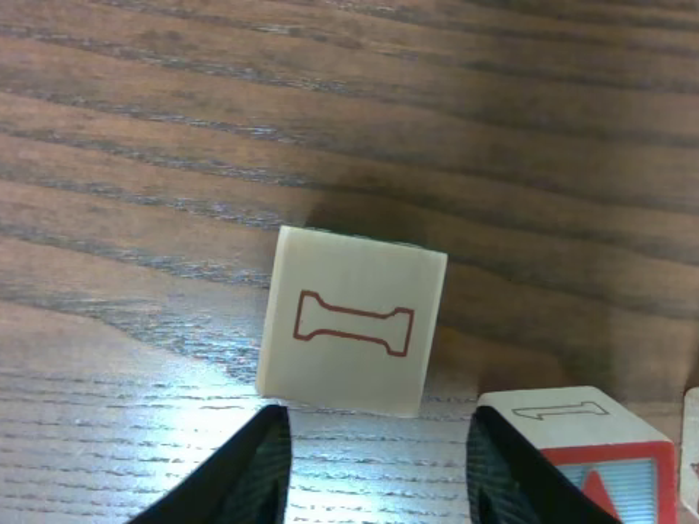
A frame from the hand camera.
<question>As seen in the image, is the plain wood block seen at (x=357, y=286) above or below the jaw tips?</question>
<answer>above</answer>
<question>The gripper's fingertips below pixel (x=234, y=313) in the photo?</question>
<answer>yes</answer>
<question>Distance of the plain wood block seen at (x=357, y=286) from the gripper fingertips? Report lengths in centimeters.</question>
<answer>roughly 3.3 cm</answer>
